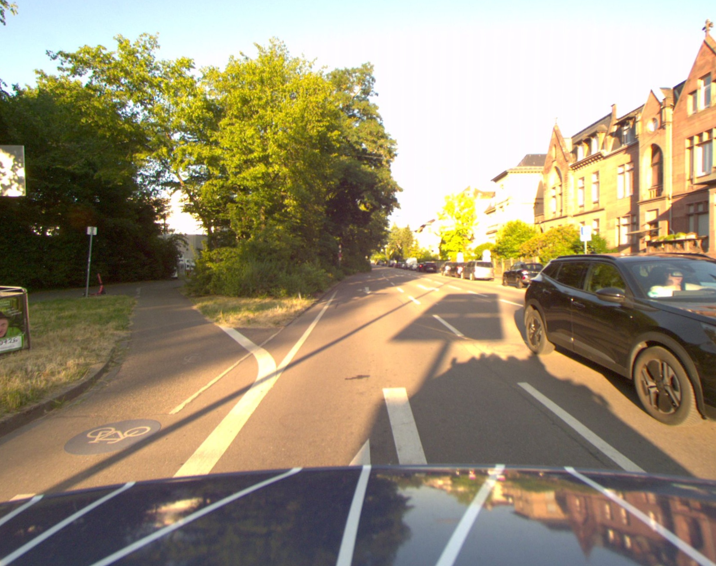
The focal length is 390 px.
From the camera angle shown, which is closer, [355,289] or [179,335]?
[179,335]

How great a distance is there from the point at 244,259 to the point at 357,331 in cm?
874

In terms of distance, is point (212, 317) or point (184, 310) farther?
point (184, 310)

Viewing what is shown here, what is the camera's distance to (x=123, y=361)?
6.96 meters

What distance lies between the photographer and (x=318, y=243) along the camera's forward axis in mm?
29859

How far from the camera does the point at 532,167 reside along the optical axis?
172 ft

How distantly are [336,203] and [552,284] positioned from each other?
105ft

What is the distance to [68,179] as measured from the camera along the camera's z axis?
19.0m

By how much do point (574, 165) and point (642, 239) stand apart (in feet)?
39.5

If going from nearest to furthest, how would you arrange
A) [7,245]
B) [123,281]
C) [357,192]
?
1. [7,245]
2. [123,281]
3. [357,192]

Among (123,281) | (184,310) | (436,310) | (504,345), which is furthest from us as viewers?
(123,281)

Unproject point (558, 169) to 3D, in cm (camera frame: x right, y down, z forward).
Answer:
(2071, -1174, 3978)

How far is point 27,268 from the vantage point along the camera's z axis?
18897 mm

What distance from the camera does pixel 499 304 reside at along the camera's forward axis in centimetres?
1370

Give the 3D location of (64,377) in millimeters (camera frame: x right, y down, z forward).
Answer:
(-4060, 1291, 5594)

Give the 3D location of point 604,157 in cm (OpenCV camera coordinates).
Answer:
(2077, -1054, 3233)

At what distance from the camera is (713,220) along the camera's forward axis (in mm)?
19869

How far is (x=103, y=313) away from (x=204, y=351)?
641 centimetres

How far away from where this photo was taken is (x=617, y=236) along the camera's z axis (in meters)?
31.1

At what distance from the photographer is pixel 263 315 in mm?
11748

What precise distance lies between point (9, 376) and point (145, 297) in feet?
45.4

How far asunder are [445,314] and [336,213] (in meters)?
27.3
